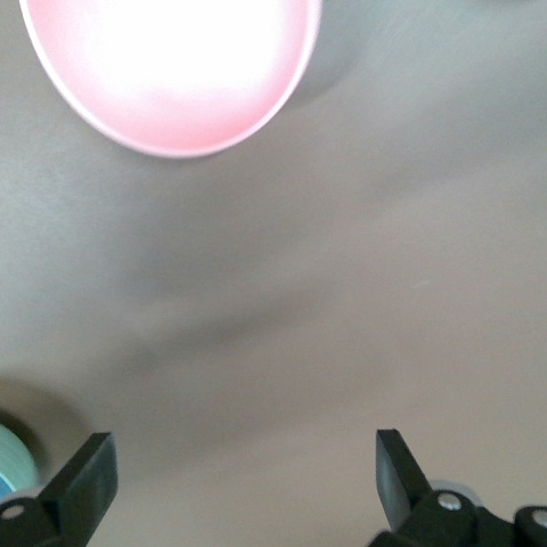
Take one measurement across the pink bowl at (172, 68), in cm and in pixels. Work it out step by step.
Real size ≈ 12.5 cm
Edges: (50, 79), (300, 79)
Size in pixels = 300 - 50 = 250 px
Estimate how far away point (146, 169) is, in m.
0.291
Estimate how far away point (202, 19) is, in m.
0.246
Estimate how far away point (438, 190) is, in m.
0.286
